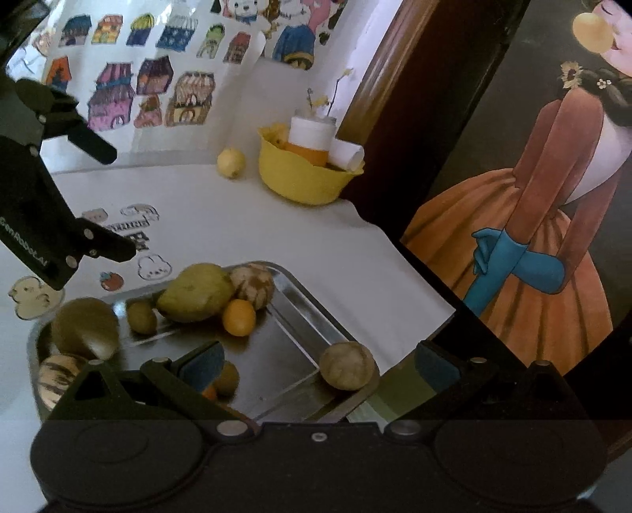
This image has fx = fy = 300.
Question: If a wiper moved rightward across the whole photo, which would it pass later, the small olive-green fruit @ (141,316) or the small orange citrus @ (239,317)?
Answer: the small orange citrus

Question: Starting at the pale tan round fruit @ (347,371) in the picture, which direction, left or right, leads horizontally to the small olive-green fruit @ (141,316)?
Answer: left

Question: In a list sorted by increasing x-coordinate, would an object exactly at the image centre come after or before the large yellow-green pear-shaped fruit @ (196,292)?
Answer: after

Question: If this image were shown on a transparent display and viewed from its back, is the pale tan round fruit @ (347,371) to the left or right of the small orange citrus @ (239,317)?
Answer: left

